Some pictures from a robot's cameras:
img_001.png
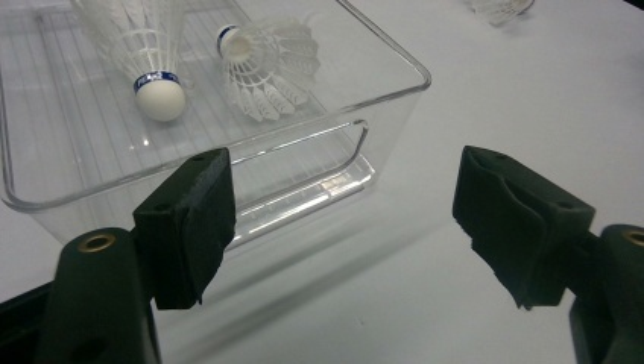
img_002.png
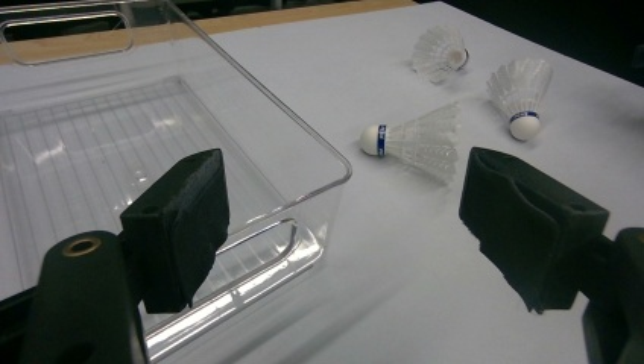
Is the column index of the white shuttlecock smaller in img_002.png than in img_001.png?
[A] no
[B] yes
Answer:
A
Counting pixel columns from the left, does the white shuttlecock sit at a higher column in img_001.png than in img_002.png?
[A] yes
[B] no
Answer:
B
